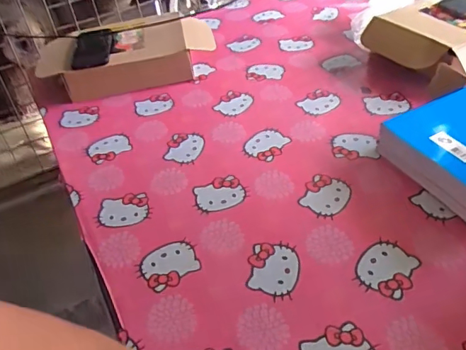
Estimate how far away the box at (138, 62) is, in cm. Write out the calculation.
Opposite edges: (31, 77), (216, 48)
True span ≈ 42.0 cm
Span in the image = sqrt((216 - 31)^2 + (77 - 48)^2) = 187 px
Focal length ≈ 490 px
Distance from the camera = focal length * true span / span in the image = 490 * 42.0 / 187 = 110.1 cm
